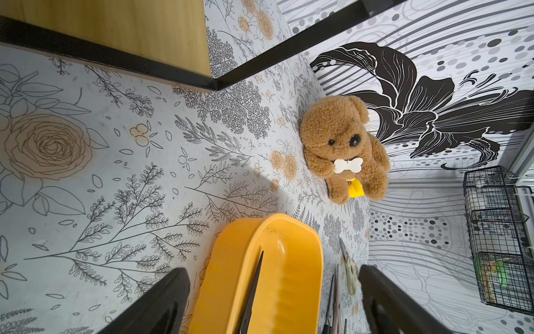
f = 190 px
How much farther forward along the approach axis is the black scissors at 247,313 than the fingertips?
Answer:
2.5 inches.
In this wrist-cam shot, is the black scissors at 247,313 right of the fingers?
Answer:
No.
